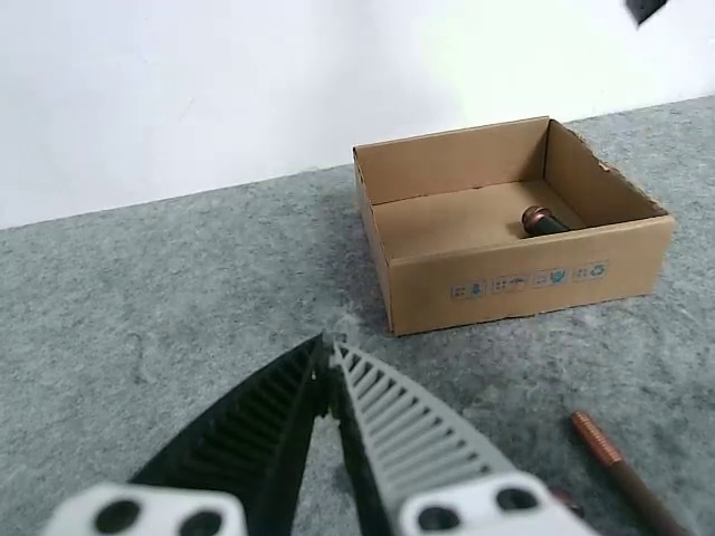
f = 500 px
The lidless brown cardboard box located at column 525, row 281 is at a depth of 10 inches.
Between the spot at column 267, row 408 and the spot at column 502, row 472, the one more in the foreground is the spot at column 502, row 472.
Taking the bare copper-coloured bolt located at column 612, row 452 as the reference, the spot at column 380, row 79 is farther away by 8 inches.
From the camera's viewpoint, the closer of the spot at column 515, row 517 and the spot at column 380, row 32 is the spot at column 515, row 517.
